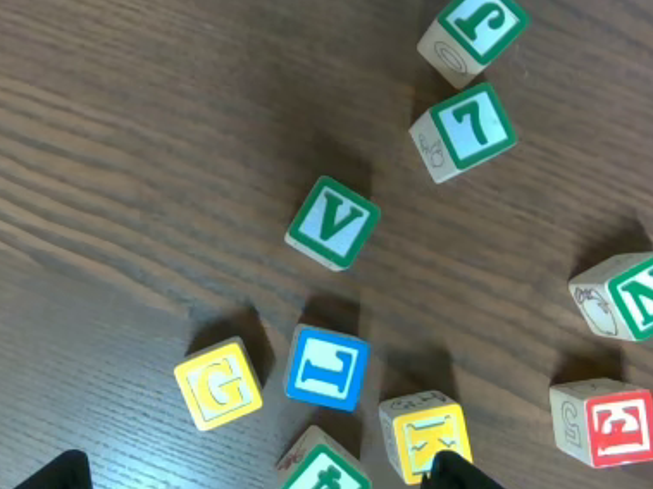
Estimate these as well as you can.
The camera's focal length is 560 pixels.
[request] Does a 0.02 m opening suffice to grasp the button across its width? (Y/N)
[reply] no button visible
[request] From this photo, how wide is the blue block? Roughly is fine.
[reply] about 0.03 m
[request] Point to the red block.
[reply] (603,422)
[request] Depth estimate for the yellow block at (428,434), please. Roughly is fine.
[reply] about 0.24 m
